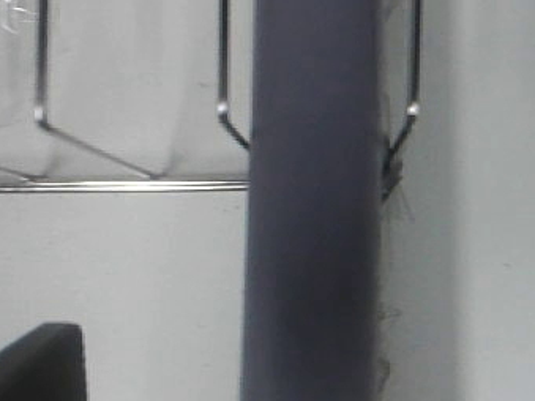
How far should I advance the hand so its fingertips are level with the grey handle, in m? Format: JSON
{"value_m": 0.041}
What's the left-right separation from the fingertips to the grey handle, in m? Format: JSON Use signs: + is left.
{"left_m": 0.010}
